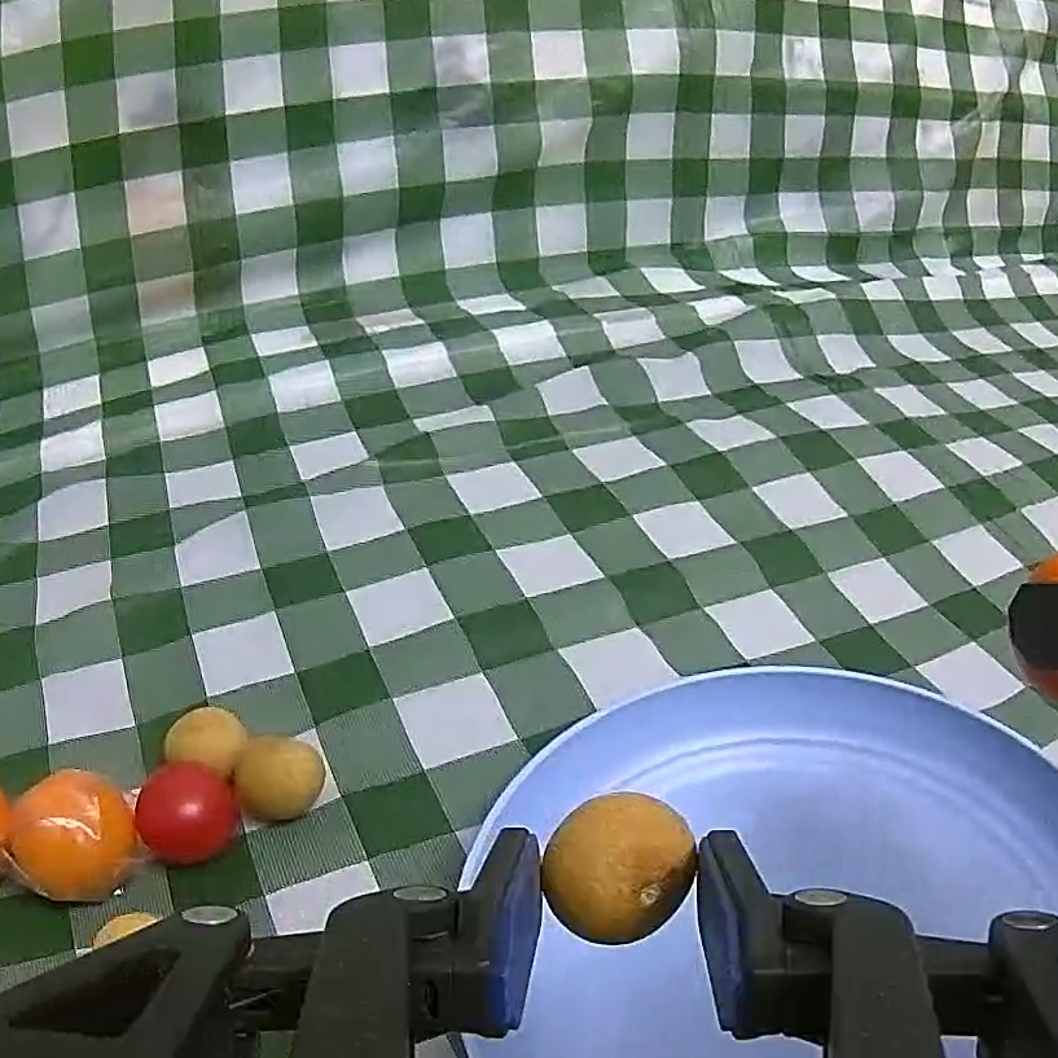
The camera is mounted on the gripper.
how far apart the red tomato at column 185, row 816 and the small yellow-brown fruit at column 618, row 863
In the real scene, the red tomato at column 185, row 816 and the small yellow-brown fruit at column 618, row 863 are separated by 0.17 meters, point to point.
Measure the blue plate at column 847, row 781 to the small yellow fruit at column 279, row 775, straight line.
The Euclidean distance from the blue plate at column 847, row 781 to the small yellow fruit at column 279, row 775 measures 0.18 meters.
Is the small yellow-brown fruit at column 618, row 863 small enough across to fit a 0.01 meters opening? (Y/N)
N.
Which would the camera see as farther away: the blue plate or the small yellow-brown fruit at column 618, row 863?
Of the blue plate and the small yellow-brown fruit at column 618, row 863, the more remote from the camera is the blue plate.
